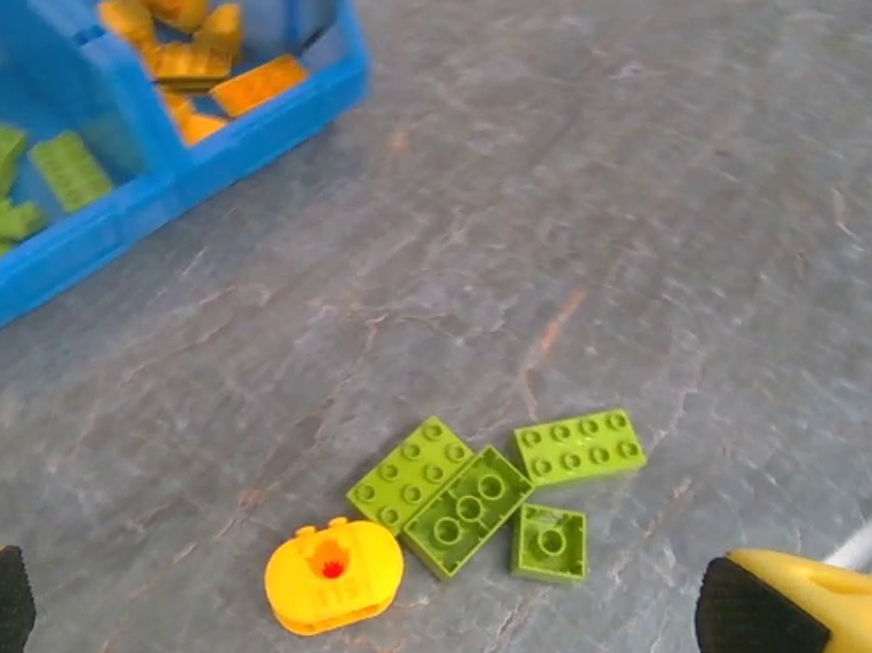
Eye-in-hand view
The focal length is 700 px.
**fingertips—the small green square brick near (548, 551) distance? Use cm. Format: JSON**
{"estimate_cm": 26.6}

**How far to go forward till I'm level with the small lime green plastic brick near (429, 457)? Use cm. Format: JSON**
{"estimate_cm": 22.2}

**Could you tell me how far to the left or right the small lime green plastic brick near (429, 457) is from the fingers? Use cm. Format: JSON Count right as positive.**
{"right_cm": 3.3}

